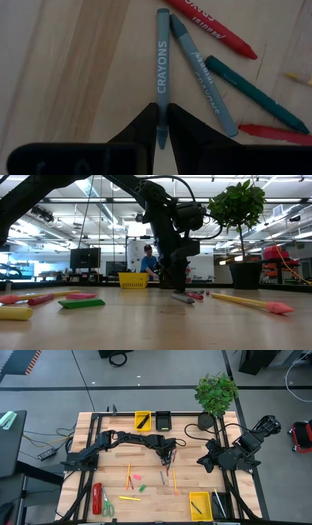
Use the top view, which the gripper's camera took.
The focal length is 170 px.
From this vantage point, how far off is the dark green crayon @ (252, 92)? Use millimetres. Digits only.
106
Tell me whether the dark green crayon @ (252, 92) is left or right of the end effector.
right
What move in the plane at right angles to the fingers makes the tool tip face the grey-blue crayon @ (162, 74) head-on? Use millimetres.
left 3, up 26
